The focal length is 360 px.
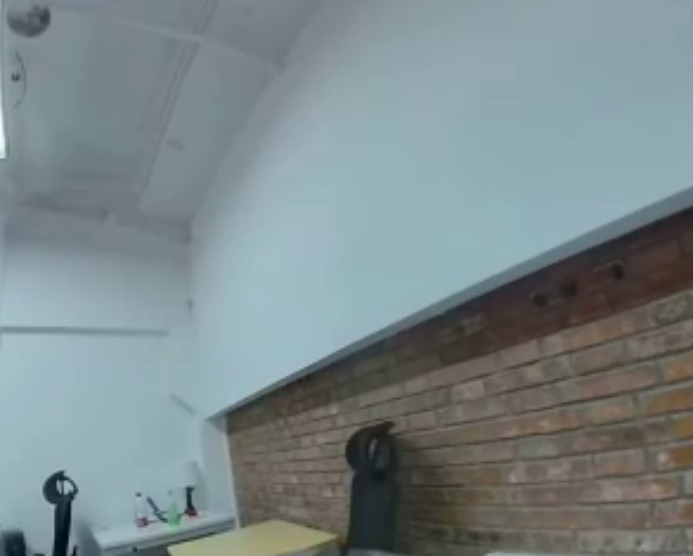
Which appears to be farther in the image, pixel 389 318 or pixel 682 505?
pixel 389 318

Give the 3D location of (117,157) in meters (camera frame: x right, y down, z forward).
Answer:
(-1.453, -0.839, 2.162)

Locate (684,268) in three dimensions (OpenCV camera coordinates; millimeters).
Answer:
(658, -63, 557)

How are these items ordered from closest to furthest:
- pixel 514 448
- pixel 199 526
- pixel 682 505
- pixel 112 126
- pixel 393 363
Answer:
pixel 682 505 → pixel 514 448 → pixel 393 363 → pixel 199 526 → pixel 112 126

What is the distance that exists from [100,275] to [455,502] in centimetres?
250.0

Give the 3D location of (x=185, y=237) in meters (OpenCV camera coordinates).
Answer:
(-1.274, -0.358, 2.823)

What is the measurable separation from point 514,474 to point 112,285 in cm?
255.2

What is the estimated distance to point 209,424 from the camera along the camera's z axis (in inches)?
83.16

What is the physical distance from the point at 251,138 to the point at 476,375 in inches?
70.35

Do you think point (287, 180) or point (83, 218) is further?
point (83, 218)

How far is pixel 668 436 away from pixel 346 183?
1150mm

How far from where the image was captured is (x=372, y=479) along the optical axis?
93.4 centimetres

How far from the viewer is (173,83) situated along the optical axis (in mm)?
1859

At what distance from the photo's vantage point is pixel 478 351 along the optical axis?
0.89 m

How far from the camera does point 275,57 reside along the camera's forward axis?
1851mm

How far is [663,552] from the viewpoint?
0.41 metres

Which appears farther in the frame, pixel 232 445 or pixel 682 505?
pixel 232 445

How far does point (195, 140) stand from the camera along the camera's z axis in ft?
7.32

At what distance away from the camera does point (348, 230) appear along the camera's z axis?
1.20 meters

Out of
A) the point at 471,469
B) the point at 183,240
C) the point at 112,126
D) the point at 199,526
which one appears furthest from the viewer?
the point at 183,240

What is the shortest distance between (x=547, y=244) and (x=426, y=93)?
607mm

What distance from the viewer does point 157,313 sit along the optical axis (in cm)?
235.4

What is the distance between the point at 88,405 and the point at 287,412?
4.151 feet
